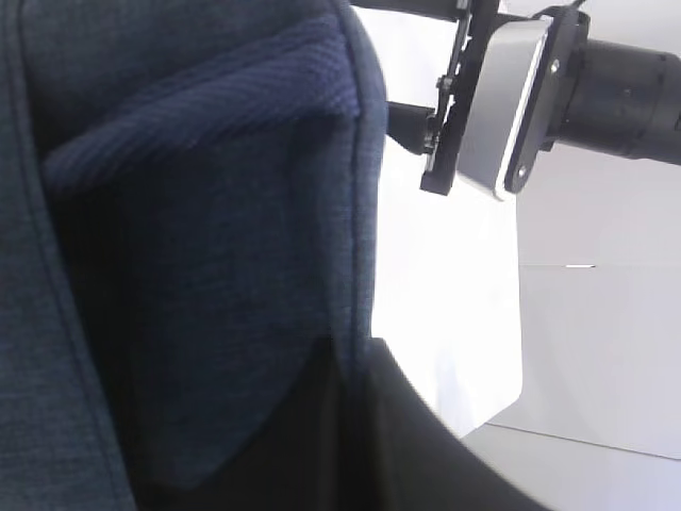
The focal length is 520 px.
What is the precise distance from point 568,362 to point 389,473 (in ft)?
3.816

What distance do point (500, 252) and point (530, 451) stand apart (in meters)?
0.631

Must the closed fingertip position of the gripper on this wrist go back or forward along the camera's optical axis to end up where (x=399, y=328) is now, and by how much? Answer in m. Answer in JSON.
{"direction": "forward", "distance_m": 0.370}

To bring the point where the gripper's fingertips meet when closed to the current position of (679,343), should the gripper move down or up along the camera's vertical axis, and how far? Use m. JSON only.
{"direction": "down", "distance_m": 0.164}

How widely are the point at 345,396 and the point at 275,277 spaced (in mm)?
27

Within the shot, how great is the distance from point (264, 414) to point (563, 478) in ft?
3.807

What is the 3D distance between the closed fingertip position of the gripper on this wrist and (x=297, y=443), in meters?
0.045

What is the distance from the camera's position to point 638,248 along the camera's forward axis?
1.054 m

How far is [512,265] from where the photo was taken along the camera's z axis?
0.737m

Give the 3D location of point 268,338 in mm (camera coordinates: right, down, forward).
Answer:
(-15, 20, 108)

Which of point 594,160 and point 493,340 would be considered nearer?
point 493,340

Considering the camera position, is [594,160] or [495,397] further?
[594,160]

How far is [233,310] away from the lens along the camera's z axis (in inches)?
4.24

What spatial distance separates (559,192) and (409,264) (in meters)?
0.777

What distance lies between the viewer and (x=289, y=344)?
0.352 feet

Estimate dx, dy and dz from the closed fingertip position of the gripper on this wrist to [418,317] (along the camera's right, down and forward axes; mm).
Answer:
(76, 47, 400)

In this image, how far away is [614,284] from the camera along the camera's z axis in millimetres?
1080

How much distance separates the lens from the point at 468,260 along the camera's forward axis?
2.035 feet

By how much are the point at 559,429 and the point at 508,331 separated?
1.691ft

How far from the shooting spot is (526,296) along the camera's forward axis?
1195 mm

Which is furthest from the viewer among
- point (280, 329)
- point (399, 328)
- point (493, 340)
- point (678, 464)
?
point (678, 464)

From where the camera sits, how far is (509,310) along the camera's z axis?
721 millimetres

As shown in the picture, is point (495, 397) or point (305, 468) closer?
point (305, 468)

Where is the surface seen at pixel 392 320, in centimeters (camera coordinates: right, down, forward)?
(4.8, 7.6, 48.1)

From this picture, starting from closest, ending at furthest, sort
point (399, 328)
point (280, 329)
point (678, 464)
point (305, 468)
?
point (305, 468) < point (280, 329) < point (399, 328) < point (678, 464)

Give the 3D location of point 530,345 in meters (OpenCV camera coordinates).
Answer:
(0.420, 0.236, 1.162)

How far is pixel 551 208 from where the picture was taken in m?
1.165
